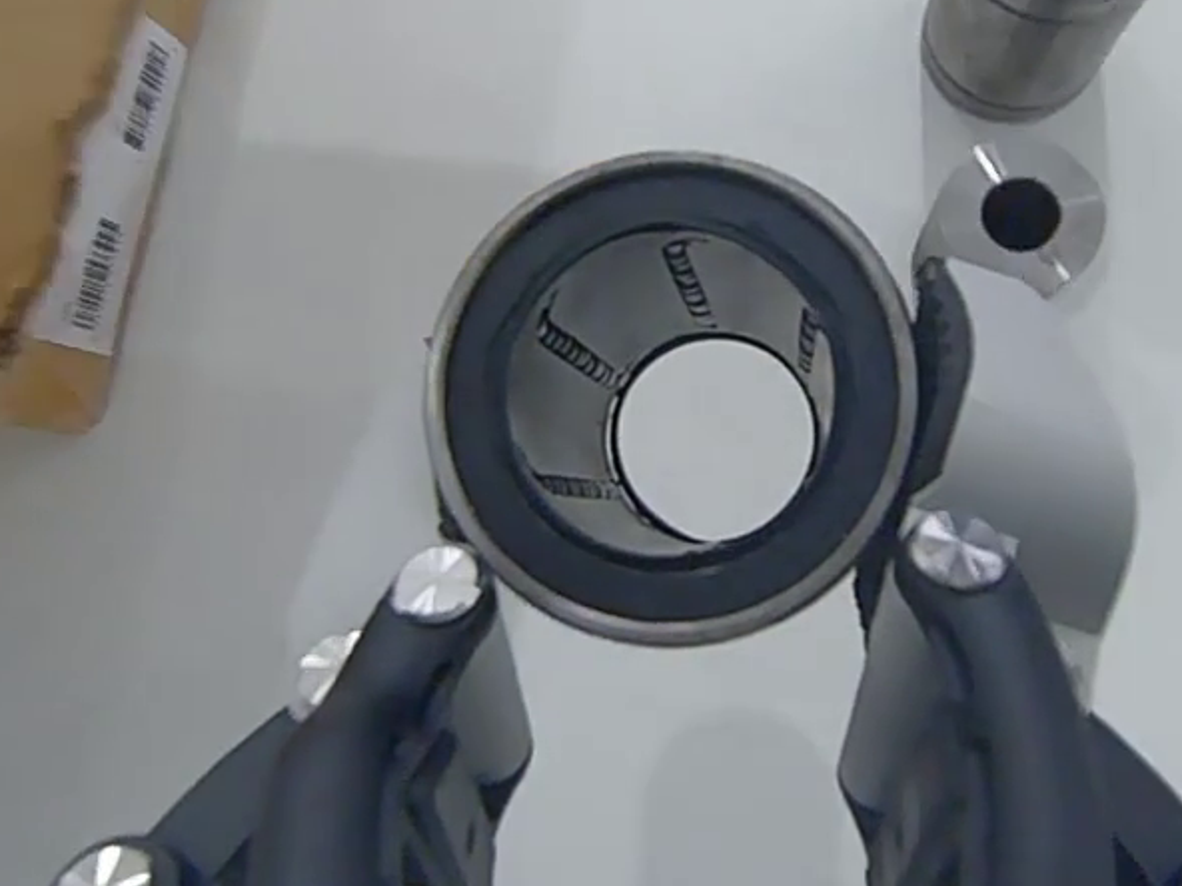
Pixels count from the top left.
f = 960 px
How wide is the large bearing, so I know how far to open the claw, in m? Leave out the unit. 0.051
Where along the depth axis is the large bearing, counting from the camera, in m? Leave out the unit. 0.115
